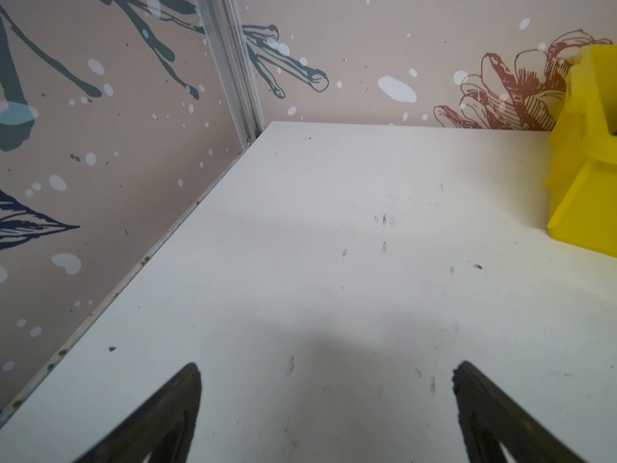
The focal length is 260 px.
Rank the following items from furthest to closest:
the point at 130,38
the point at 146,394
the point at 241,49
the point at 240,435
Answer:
the point at 241,49
the point at 130,38
the point at 146,394
the point at 240,435

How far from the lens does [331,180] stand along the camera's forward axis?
342 millimetres

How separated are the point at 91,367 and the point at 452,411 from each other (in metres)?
0.266

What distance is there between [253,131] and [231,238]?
0.278 metres

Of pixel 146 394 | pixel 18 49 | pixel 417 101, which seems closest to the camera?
pixel 146 394

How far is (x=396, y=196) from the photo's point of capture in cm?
30.1

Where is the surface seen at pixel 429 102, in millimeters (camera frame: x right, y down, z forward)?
(193, -191, 395)

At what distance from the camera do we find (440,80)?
37.2 centimetres

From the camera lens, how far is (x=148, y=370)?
20.9 cm

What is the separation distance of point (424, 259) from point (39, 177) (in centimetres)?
36.3

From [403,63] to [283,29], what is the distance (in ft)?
0.630

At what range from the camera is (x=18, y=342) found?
260 mm

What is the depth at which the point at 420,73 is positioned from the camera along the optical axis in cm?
37.6

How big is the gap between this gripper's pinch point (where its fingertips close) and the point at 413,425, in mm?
106

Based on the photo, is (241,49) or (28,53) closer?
(28,53)

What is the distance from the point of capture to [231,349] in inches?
8.24

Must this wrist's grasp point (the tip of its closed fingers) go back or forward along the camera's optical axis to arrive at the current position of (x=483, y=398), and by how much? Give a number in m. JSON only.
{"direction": "back", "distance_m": 0.020}

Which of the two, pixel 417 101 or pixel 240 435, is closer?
pixel 240 435

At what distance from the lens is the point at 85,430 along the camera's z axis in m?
0.189

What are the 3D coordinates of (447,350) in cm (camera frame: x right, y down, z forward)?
(10.0, 8.0, 18.1)

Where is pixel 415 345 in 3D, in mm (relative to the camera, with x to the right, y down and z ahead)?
(79, 78, 188)

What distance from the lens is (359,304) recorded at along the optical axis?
8.52 inches

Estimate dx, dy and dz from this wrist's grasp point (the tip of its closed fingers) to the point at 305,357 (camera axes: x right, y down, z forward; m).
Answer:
(-0.007, 0.038, 0.100)

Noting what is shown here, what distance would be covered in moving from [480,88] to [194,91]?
16.72 inches

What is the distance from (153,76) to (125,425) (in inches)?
15.13

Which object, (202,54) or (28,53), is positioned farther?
(202,54)

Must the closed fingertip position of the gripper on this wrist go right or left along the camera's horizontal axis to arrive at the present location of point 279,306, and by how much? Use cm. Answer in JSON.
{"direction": "left", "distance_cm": 3.0}
